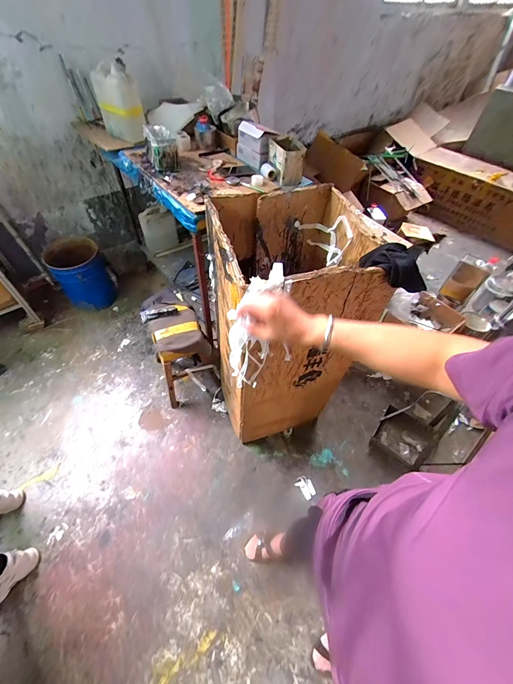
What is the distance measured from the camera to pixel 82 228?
1.675 metres

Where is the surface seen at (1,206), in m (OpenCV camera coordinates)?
(-1.331, -0.708, 1.479)

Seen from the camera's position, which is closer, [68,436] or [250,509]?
[250,509]

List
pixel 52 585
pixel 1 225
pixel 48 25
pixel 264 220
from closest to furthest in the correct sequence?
pixel 264 220
pixel 52 585
pixel 48 25
pixel 1 225

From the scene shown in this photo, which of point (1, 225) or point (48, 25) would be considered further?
point (1, 225)

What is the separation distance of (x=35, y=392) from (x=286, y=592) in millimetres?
1452

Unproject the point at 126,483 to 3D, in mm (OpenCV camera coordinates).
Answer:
(-552, 602, 1204)

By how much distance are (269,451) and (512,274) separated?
2.194 meters

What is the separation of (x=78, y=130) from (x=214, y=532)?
6.425ft

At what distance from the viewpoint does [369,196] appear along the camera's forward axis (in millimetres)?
2505

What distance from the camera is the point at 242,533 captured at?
1100mm

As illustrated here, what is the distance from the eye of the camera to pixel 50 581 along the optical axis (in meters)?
0.992

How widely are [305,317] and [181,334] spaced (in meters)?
0.787

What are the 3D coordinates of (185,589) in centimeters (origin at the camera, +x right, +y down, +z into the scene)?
(-25.0, 86.5, 99.2)

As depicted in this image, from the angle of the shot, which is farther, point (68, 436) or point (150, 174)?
point (68, 436)

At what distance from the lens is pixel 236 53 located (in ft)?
4.212

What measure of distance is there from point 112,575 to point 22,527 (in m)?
0.409

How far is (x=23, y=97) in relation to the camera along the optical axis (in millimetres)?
1263

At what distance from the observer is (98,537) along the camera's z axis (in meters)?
1.087

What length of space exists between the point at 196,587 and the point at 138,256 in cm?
174.6

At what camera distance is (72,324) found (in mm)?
1655

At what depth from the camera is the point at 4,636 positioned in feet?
2.930

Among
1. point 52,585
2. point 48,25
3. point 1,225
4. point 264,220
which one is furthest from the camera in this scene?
point 1,225
